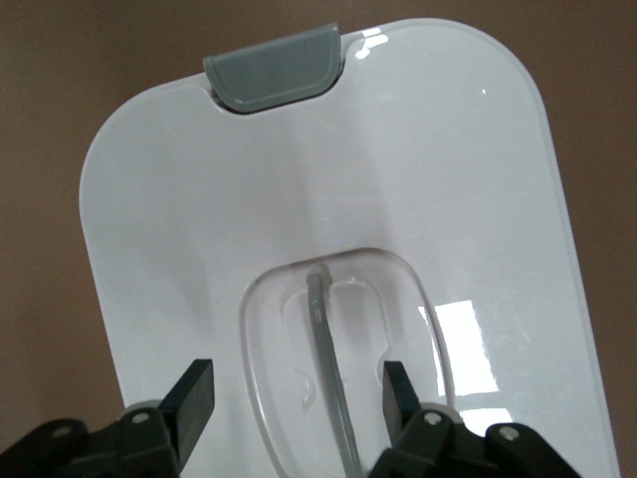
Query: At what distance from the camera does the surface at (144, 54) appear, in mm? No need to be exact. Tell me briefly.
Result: I'd estimate 338 millimetres.
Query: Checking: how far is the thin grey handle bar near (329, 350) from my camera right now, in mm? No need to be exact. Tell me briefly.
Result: Roughly 187 millimetres from the viewpoint.
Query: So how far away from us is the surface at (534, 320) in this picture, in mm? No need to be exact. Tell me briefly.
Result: 176 millimetres, roughly.
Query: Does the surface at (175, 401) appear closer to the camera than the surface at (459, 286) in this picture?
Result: yep
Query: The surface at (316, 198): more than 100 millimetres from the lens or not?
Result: yep
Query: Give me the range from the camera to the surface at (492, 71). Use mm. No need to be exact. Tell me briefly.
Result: Estimated at 169 millimetres.
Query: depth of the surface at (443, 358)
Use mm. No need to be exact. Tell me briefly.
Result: Estimated at 182 millimetres.
